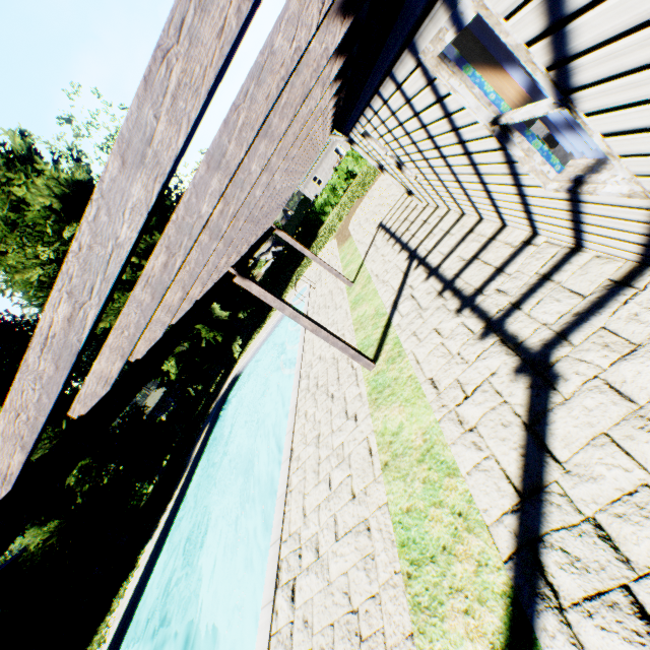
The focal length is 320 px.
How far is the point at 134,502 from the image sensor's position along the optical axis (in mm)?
23203

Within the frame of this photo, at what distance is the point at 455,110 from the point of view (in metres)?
2.83

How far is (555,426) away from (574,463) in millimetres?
335

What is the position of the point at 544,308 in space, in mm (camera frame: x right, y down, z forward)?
(2334, -178, 3449)

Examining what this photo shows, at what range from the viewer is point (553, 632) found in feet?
6.55

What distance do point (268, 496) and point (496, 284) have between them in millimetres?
11993

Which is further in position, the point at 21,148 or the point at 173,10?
the point at 21,148

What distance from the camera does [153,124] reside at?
37.0 inches

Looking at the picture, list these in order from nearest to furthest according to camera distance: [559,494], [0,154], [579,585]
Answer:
[579,585], [559,494], [0,154]

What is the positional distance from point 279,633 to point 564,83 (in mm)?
5867

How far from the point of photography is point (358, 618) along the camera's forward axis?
3.21m

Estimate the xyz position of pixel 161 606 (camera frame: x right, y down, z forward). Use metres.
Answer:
(-5.83, 10.09, 11.63)

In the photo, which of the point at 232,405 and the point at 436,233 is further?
the point at 232,405

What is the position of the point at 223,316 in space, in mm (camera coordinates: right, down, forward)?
(-7560, -646, 24312)

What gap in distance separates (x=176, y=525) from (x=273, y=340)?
36.3 feet

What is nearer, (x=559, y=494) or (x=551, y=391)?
(x=559, y=494)

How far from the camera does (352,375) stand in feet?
21.3

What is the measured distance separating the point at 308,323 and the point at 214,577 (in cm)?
1303

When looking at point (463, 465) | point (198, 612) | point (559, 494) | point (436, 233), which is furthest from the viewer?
point (198, 612)

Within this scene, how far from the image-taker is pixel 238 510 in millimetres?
14477

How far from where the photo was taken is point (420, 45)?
234cm

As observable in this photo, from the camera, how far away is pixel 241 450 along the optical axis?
61.3 feet

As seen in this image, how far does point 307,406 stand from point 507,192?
576 centimetres
